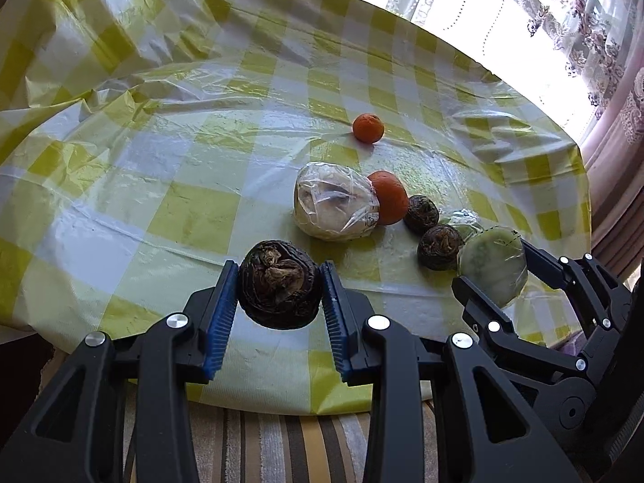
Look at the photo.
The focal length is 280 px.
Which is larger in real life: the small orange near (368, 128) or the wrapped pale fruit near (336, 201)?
The wrapped pale fruit
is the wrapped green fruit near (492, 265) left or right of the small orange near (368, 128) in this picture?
Right
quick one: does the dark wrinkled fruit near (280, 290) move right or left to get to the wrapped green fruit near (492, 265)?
Right
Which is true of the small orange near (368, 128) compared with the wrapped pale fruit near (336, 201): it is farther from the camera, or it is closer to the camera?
Farther
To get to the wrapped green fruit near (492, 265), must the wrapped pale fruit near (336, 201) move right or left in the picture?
Right
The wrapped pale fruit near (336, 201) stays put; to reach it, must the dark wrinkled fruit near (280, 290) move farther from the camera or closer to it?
Farther
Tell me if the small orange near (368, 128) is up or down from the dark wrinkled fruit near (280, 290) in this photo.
Up
